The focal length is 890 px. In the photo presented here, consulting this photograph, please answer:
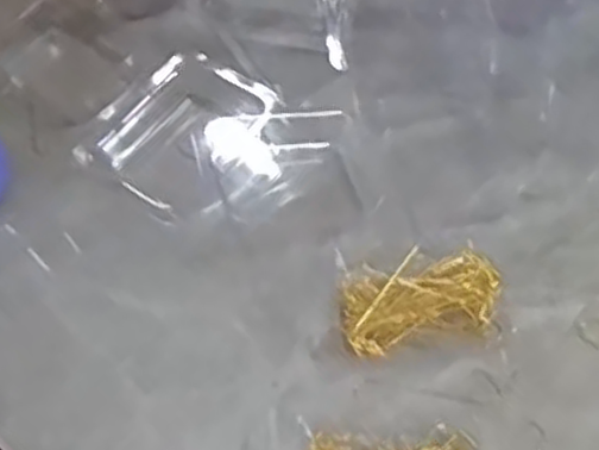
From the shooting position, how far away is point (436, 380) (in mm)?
385

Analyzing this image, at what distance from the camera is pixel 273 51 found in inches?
20.28

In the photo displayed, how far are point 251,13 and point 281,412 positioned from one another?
25.2 cm

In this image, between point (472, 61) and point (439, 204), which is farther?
point (472, 61)

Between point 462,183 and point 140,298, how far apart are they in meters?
0.168

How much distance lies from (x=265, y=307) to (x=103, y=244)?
0.314ft

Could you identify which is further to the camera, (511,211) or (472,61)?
(472,61)

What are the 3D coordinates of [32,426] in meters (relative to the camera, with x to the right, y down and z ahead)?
(-0.116, 0.089, 0.404)

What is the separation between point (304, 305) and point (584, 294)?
5.12 inches

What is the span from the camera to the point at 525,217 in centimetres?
42.6

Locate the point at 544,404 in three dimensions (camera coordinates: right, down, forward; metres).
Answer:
(0.106, 0.077, 0.373)

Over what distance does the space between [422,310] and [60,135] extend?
23.8 centimetres

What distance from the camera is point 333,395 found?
1.281 ft

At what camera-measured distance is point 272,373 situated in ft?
1.319

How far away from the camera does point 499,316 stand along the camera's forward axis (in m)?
0.393

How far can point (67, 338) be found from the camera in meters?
0.432

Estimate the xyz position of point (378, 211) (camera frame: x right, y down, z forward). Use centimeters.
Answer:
(4.0, -0.7, 43.8)

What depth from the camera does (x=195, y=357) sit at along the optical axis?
0.413 meters

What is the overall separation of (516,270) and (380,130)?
4.38 inches

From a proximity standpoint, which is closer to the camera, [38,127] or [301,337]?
[301,337]

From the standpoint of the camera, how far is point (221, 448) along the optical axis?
0.386 metres
